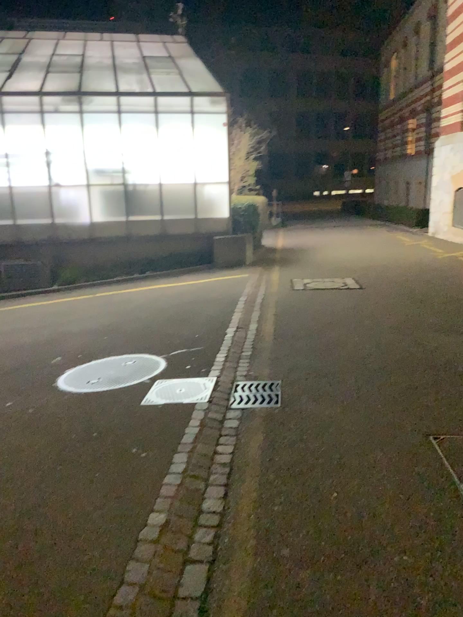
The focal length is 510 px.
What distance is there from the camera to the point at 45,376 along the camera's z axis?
474cm

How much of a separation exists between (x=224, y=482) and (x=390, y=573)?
3.24 ft

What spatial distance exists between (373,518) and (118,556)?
116cm

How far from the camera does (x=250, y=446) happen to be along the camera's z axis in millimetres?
3139

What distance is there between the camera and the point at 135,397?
398cm

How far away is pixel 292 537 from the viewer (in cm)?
228

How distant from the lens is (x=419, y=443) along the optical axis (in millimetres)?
3045

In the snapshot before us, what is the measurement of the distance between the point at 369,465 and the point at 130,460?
135cm

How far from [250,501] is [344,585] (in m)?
0.67

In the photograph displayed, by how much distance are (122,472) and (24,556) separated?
0.72 metres

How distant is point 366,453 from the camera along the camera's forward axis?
297 cm

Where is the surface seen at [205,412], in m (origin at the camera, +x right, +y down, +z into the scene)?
(-0.18, 0.78, 3.64)

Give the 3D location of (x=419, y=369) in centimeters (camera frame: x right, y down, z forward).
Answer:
(160, 57, 434)

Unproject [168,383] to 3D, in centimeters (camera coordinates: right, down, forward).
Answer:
(-51, 67, 424)

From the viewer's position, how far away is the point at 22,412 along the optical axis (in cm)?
389

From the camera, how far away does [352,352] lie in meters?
4.80

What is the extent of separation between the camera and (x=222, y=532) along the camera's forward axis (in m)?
2.34
